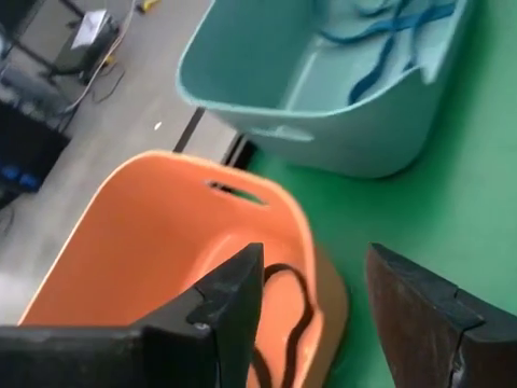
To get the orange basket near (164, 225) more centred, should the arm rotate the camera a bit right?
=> no
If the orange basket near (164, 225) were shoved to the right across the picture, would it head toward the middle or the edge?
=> the middle
